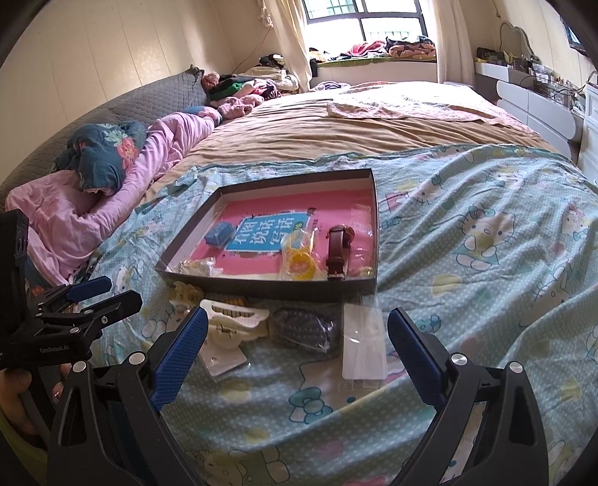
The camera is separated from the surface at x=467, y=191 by 293 millimeters.
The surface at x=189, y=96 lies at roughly 1603 millimeters from the camera.
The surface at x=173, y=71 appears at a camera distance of 1577 millimeters.
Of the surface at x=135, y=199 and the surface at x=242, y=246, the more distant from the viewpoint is the surface at x=135, y=199.
